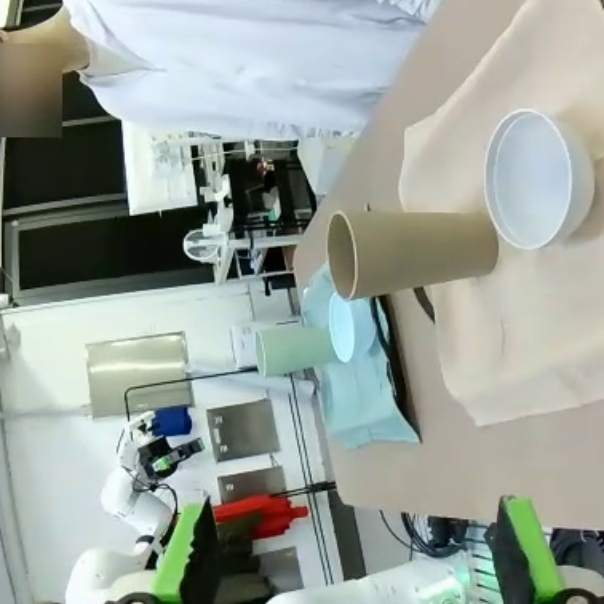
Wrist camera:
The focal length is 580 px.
**Pushed sideways the short way to the frame's border, which border does the bowl located at (540, 179) hit, right or left? Format: JSON**
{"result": "right"}

**Suppose you stand behind the camera facing the same way. Which shoulder, right or left, is the bowl located at (540, 179) farther from? Format: JSON**
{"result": "left"}

